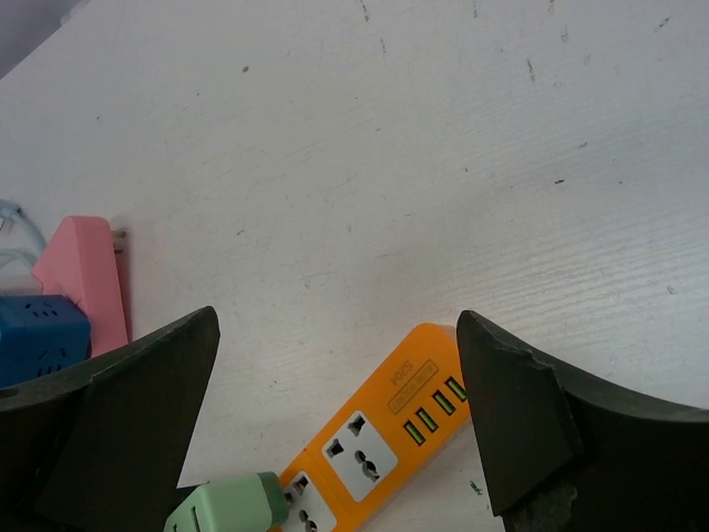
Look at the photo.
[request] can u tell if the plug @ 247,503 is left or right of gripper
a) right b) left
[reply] b
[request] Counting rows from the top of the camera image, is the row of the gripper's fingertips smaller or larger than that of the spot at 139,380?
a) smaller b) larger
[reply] a
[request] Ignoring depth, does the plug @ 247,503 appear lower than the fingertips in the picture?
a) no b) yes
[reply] b
